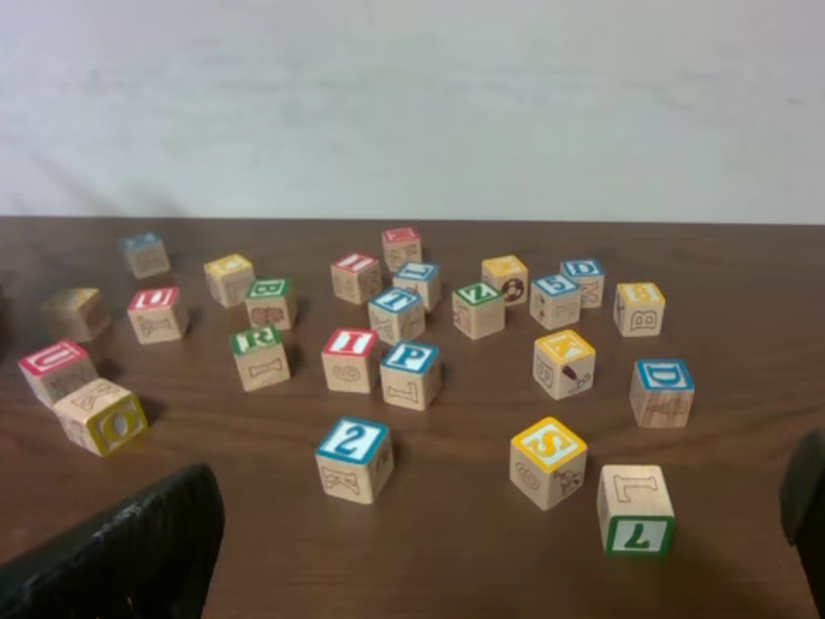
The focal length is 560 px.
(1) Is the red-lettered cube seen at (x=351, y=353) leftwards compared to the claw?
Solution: Yes
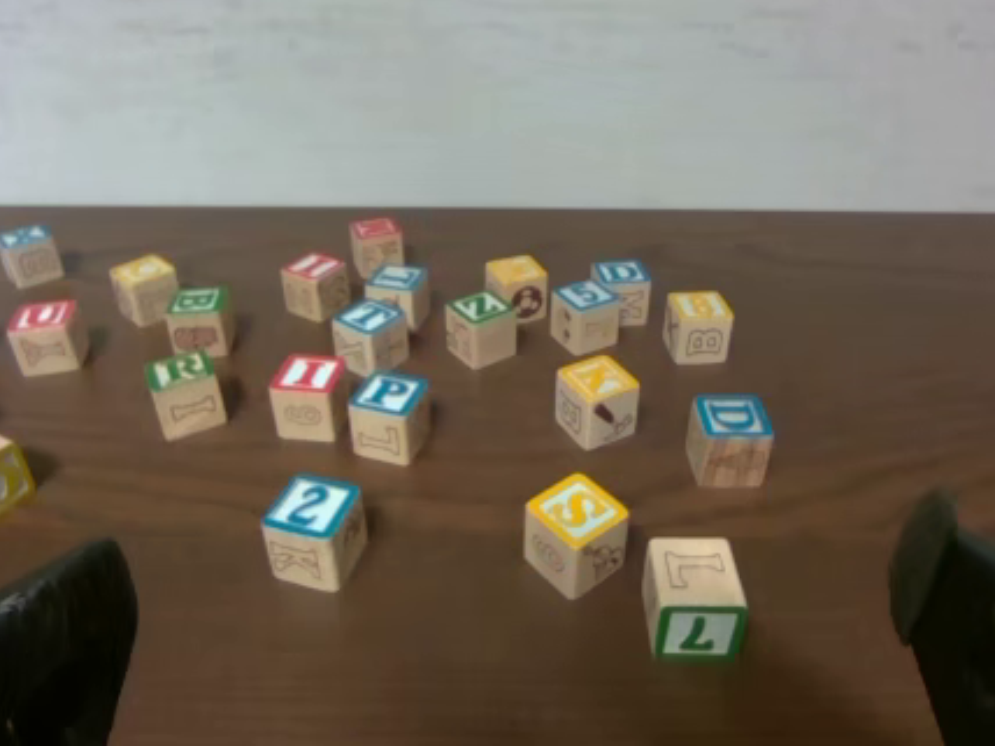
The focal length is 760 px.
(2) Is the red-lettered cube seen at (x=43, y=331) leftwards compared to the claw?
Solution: Yes
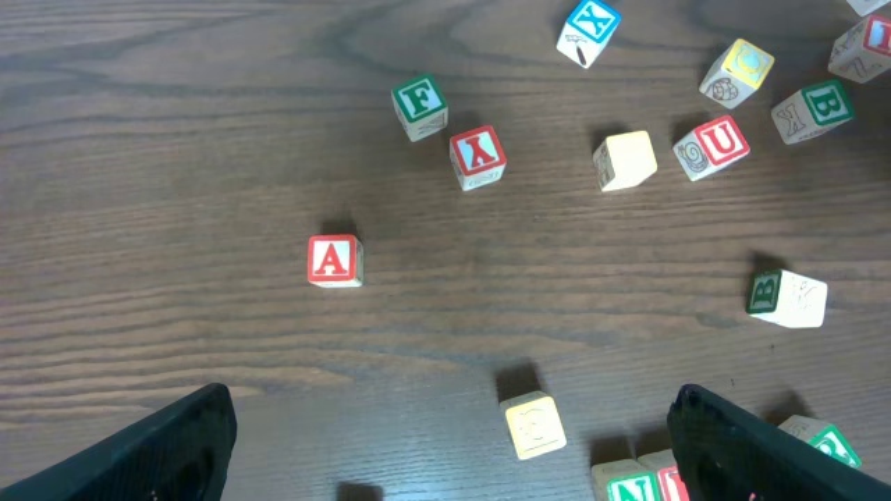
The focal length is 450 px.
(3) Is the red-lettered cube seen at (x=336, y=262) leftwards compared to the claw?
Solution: Yes
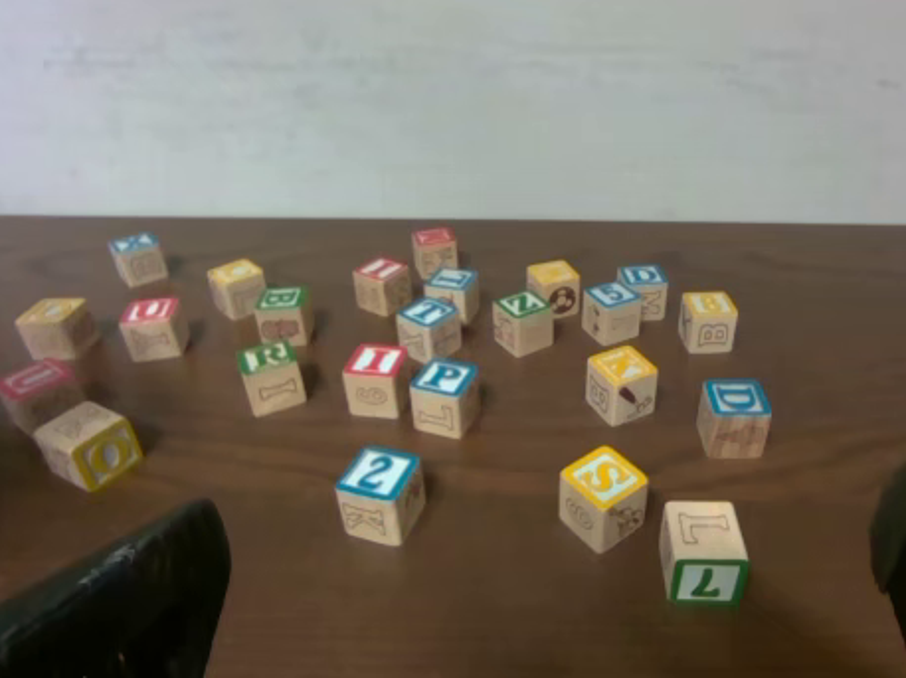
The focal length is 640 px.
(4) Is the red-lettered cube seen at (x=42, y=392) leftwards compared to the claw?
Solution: Yes
